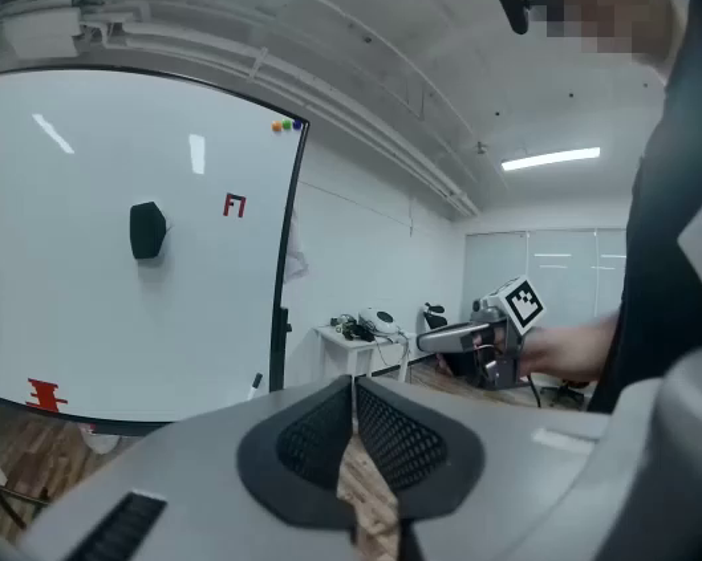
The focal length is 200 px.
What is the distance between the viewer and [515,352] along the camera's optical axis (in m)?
0.222

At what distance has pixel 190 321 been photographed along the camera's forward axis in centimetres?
38.5

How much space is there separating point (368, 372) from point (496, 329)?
7.544ft

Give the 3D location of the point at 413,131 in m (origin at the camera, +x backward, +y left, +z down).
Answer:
(-2.287, -0.854, -2.019)

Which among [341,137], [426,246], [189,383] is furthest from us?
[426,246]

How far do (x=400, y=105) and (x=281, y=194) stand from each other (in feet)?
8.159

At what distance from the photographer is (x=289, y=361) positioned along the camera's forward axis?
1823 millimetres

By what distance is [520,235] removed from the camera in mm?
2636

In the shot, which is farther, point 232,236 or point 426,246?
point 426,246

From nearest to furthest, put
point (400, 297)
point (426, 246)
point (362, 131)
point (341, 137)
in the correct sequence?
1. point (362, 131)
2. point (341, 137)
3. point (400, 297)
4. point (426, 246)

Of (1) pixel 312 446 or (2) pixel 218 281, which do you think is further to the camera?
(2) pixel 218 281

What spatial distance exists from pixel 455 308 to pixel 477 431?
3809 millimetres

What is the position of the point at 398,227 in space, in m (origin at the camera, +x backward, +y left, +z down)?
(-2.710, -0.669, -0.743)

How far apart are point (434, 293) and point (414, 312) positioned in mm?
580

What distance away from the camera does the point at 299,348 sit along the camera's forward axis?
6.160ft

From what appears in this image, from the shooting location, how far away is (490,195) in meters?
3.057

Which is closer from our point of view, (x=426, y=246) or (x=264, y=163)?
(x=264, y=163)

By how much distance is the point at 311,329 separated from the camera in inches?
77.00

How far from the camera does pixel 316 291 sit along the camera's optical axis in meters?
1.984

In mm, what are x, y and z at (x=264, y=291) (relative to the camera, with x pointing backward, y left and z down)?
(-497, 225, 28)

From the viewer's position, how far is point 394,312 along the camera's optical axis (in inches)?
106.20

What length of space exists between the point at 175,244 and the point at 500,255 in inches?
151.71

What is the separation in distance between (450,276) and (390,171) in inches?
84.76
